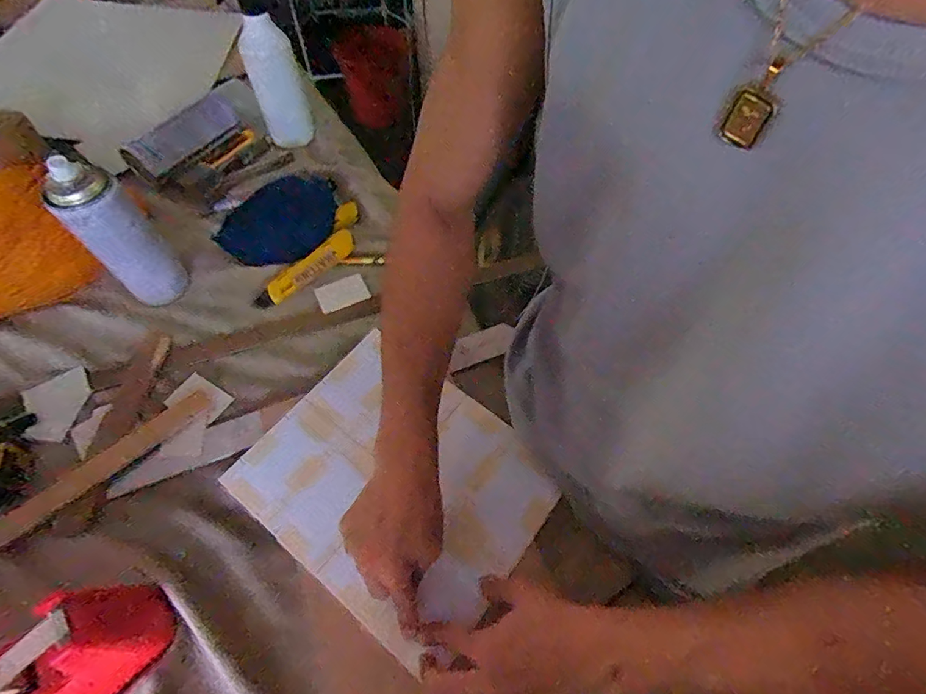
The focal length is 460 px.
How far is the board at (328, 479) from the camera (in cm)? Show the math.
Opposite edges: (284, 414), (484, 614)
Actual span: about 27.9 cm
Apparent span = sqrt((484 - 284)^2 + (614 - 414)^2) = 283 px
Depth = focal length * actual span / apparent span = 460 * 27.9 / 283 = 45.3 cm
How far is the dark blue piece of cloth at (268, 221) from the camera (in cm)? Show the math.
Opposite edges: (236, 260), (333, 183)
Actual span: about 17.3 cm
Apparent span = sqrt((333 - 236)^2 + (260 - 183)^2) = 124 px
Depth = focal length * actual span / apparent span = 460 * 17.3 / 124 = 64.2 cm
